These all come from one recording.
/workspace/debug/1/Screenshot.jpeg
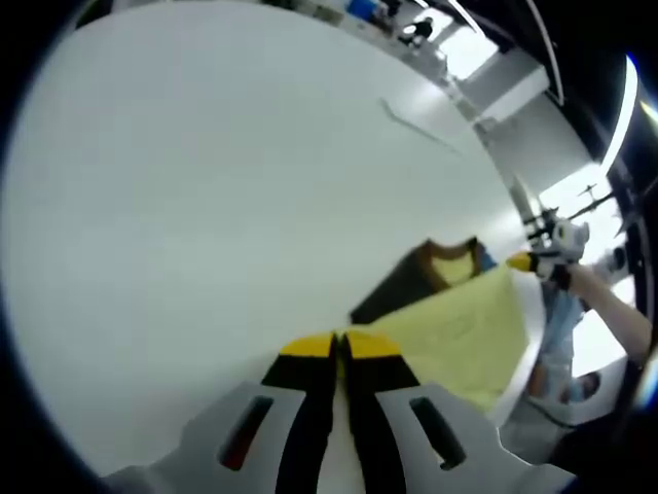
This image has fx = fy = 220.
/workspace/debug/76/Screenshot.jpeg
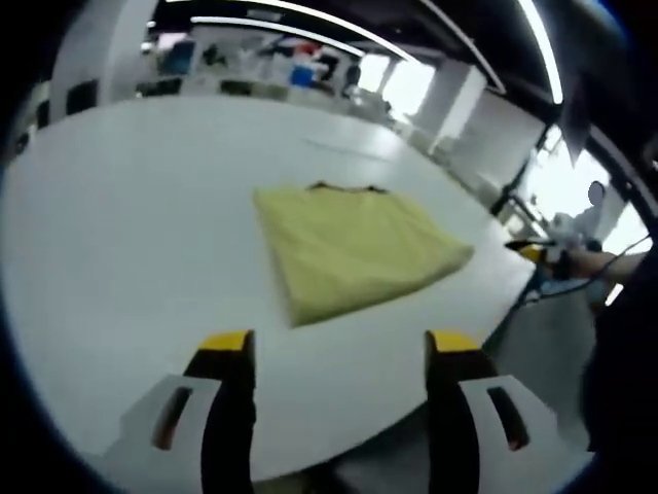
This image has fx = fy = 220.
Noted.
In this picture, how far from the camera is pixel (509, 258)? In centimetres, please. 51.4 centimetres
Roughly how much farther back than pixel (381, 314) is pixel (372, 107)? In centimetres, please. 191.4 centimetres
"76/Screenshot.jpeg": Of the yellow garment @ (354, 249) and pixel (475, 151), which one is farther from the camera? pixel (475, 151)
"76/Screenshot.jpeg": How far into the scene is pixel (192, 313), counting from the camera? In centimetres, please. 15.1 centimetres
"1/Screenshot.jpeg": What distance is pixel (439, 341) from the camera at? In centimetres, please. 15.8 centimetres
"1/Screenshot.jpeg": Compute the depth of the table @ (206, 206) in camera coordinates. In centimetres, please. 11.4 centimetres
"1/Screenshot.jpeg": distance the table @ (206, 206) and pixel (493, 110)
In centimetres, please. 466.8 centimetres
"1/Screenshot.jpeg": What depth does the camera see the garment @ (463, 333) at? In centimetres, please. 17.9 centimetres
